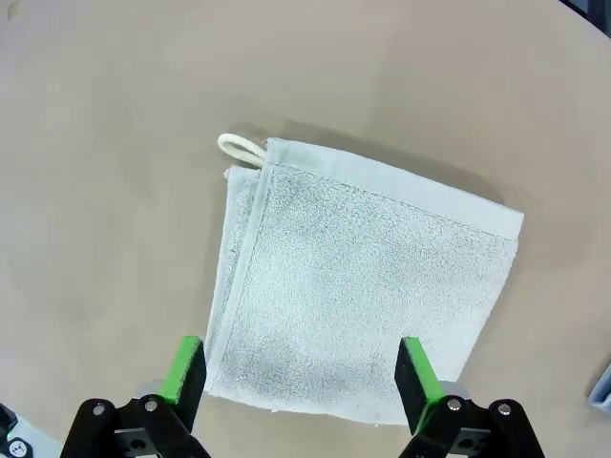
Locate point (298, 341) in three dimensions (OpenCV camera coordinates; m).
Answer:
(-0.006, 0.070, 0.221)

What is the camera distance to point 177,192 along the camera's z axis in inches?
8.69

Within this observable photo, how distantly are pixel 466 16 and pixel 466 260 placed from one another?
0.16 metres

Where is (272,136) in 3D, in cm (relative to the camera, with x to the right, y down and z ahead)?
(-2.1, -6.1, 20.8)

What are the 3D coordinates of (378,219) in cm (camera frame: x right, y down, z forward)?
(4.2, -0.9, 19.7)

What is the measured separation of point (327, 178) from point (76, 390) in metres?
0.34

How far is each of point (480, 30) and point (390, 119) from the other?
0.308 feet

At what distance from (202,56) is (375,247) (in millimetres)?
164

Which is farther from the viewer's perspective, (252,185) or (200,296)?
(200,296)

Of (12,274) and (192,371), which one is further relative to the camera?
(12,274)

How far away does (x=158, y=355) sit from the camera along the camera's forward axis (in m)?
0.26

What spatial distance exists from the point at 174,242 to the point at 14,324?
24.5 cm

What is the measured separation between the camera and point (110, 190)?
0.732ft

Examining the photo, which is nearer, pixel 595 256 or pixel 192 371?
pixel 192 371

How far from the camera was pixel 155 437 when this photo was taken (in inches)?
2.80

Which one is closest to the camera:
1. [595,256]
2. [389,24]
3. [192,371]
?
[192,371]

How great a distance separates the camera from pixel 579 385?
0.818 feet

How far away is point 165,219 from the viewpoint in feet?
0.74

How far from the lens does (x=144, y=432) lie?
74mm

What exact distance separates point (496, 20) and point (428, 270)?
0.589 feet

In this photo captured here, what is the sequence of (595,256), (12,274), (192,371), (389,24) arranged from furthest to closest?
1. (12,274)
2. (595,256)
3. (389,24)
4. (192,371)

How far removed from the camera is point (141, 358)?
0.26 m

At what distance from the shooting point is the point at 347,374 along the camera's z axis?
0.731 feet
